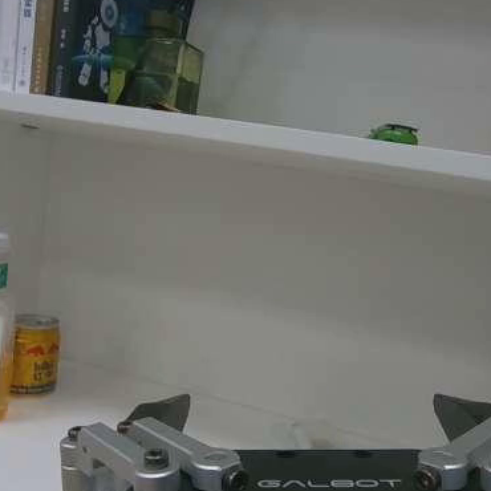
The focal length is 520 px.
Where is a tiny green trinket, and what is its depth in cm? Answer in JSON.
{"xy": [394, 132], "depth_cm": 45.4}
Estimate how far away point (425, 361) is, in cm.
65.1
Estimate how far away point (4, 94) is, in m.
0.48
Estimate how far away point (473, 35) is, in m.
0.59
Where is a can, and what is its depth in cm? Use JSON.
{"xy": [37, 331], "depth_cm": 62.3}
